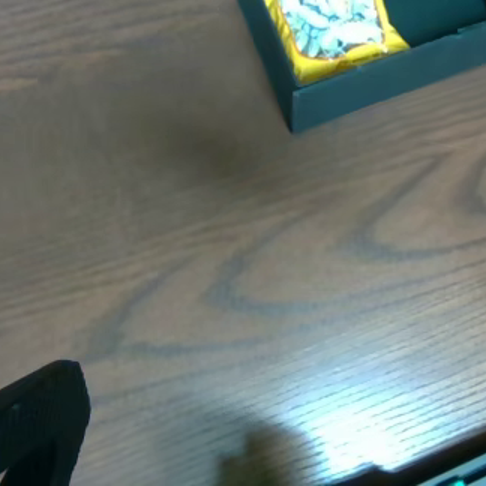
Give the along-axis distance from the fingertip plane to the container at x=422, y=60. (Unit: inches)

11.2 in.

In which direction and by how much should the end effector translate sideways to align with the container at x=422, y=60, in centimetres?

8.2 cm right.

